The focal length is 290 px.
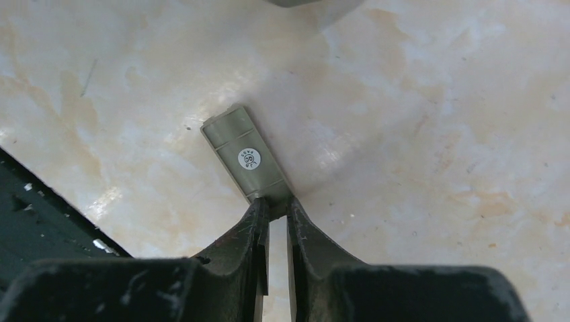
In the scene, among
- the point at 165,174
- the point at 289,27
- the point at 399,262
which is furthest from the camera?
the point at 399,262

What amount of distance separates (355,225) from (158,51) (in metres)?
0.131

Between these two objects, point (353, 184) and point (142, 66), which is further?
point (353, 184)

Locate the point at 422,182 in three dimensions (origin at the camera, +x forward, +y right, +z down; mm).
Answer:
(154, 73, 11)

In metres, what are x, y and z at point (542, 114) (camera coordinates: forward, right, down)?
(0.143, 0.128, -0.024)

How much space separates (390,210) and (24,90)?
190 millimetres

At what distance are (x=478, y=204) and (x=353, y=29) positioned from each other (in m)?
0.116

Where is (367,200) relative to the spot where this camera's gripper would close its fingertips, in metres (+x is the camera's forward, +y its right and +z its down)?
(0.007, 0.048, 0.000)

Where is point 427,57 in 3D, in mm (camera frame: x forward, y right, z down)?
(132, 66, -49)

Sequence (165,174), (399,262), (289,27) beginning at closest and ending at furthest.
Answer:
(289,27)
(165,174)
(399,262)

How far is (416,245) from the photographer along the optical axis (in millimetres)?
167

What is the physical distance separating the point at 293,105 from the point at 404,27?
0.196ft

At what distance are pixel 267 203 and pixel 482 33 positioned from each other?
128 mm

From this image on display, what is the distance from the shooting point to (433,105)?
14.0 centimetres

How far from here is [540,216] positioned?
16.3cm

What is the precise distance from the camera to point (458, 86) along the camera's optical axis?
0.137 metres

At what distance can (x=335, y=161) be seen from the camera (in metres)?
0.148

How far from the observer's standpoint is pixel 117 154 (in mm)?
144

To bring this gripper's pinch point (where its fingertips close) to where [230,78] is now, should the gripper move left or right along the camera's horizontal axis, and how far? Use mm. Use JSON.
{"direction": "left", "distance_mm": 21}

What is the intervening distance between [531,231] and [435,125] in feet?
0.304

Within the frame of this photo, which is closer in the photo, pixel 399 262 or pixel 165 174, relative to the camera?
pixel 165 174

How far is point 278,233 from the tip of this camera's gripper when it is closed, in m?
0.023

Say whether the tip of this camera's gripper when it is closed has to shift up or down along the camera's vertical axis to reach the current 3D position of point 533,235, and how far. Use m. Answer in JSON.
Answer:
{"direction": "down", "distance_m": 0.022}

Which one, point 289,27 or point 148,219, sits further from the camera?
point 148,219

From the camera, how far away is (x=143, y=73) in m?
0.131

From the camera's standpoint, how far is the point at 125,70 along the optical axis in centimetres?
13.1

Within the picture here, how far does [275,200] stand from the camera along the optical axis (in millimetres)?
151
